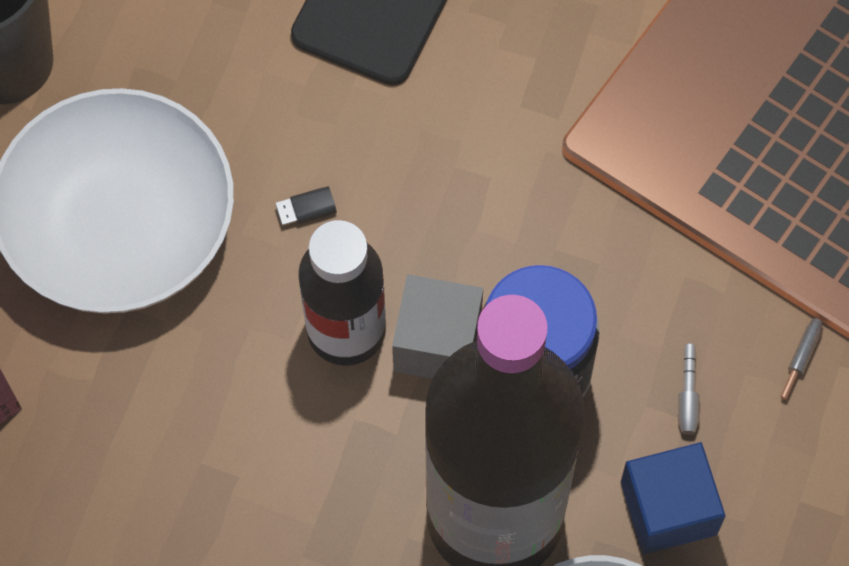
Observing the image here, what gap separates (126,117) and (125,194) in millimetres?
45

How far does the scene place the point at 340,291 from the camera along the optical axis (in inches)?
47.26

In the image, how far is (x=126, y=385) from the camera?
1289mm

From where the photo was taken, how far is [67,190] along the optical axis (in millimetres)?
1328

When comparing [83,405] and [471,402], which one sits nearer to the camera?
[471,402]

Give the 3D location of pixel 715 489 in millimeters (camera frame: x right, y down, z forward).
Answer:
(156, 111, 1220)

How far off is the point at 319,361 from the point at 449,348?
0.086 metres

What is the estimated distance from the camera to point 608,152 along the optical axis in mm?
1327

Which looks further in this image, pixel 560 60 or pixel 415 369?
pixel 560 60

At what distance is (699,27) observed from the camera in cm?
135.6

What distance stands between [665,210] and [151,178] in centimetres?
30.0

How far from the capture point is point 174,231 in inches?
51.90

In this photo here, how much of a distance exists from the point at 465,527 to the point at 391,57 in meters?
0.327

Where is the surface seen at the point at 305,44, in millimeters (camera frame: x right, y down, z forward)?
(-71, -142, 1358)

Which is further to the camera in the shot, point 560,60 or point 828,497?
point 560,60

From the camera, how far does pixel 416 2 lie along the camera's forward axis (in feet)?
4.486

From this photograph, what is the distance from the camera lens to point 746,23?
1.357 m
